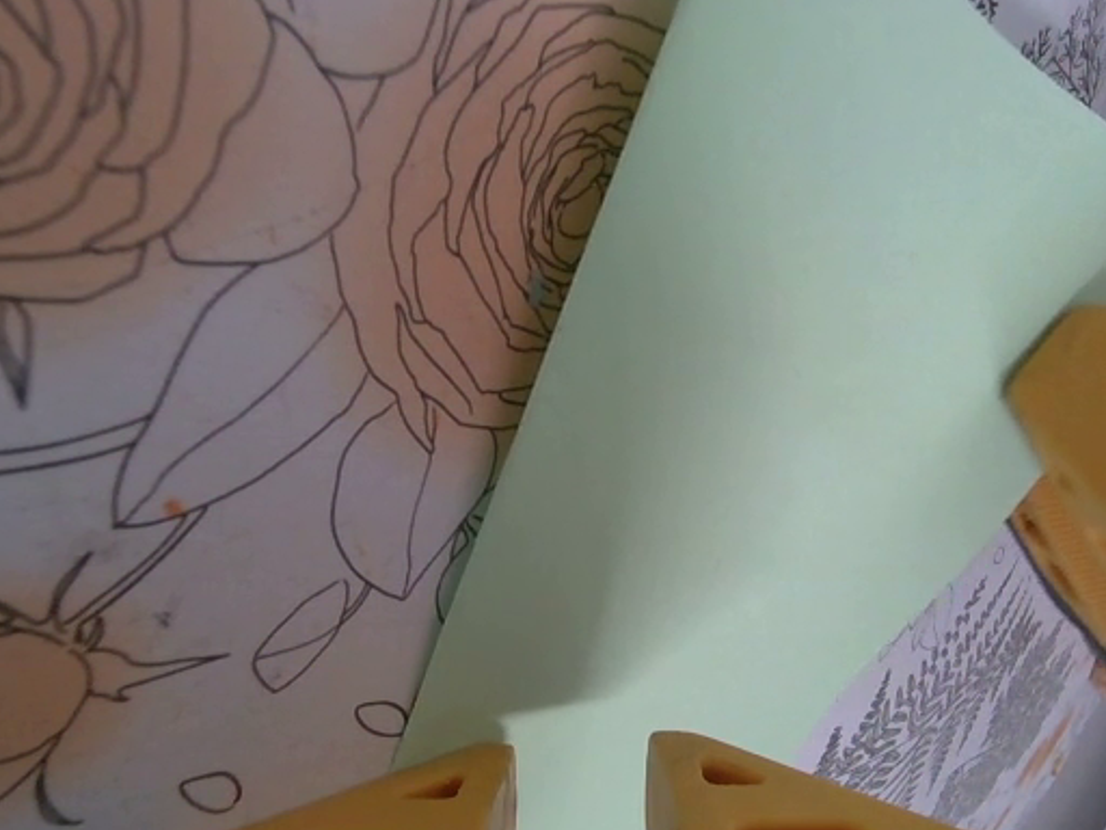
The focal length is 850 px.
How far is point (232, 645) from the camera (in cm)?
6.3
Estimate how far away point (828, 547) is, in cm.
12.1
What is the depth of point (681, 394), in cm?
8.5
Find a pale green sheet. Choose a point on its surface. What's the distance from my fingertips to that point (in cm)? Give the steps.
Where the fingertips would meet: pixel (578, 777), depth ≈ 9.3 cm
Pale green sheet: pixel (860, 202), depth ≈ 8.8 cm
Ahead = object depth - fingertip depth = 8.8 - 9.3 = -0.5 cm
Right of the fingertips ≈ 2.9 cm
Down from the fingertips ≈ -6.2 cm
Total distance = sqrt(ahead^2 + right^2 + down^2) = sqrt((-0.5)^2 + 2.9^2 + (-6.2)^2) = 6.9 cm
